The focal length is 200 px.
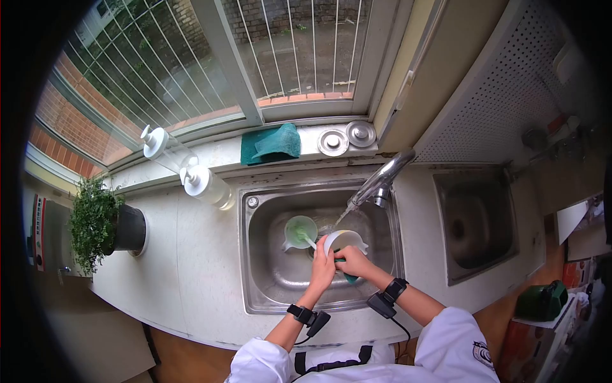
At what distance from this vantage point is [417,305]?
1.085 feet

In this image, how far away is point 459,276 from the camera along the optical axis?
0.522 meters

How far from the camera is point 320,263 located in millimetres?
465

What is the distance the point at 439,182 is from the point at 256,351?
73.2 cm

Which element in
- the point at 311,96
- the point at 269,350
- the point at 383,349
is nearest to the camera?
the point at 269,350

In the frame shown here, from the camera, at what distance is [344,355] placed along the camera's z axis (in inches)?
14.94

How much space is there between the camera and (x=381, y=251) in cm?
67.1

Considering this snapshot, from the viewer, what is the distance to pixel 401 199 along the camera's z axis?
0.593m

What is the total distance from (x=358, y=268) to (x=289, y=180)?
1.113 feet

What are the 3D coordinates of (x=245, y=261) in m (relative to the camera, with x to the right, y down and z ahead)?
(-0.235, 0.191, 0.552)

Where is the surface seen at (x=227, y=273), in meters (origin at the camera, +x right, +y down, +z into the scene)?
(-0.296, 0.233, 0.535)

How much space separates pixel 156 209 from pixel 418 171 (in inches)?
40.73

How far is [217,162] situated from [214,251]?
285 mm

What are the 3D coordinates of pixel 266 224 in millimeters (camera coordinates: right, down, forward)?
(-209, 95, 720)

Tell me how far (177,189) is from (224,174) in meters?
0.233

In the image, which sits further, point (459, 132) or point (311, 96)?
point (311, 96)

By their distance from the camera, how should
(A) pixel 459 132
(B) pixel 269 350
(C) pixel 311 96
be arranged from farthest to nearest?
(C) pixel 311 96 → (A) pixel 459 132 → (B) pixel 269 350

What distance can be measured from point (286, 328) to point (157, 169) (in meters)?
0.661

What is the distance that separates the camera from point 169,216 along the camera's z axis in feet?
1.925

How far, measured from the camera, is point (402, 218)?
1.902 feet

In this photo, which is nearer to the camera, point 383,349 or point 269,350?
point 269,350

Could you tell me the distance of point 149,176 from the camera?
0.516 meters
